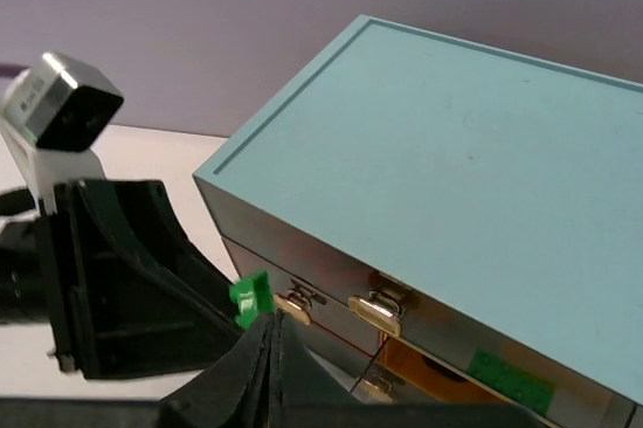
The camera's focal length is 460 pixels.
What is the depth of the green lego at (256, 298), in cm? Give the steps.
Actual size ≈ 1.8 cm
Endpoints: (237, 303), (271, 295)
Apparent size = √((271 - 237)² + (303 - 295)²) = 35 px
Depth = focal length · actual size / apparent size = 460 · 1.8 / 35 = 23.7 cm
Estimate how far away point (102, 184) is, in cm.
22.2
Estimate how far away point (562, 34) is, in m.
0.44
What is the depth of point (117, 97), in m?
0.24
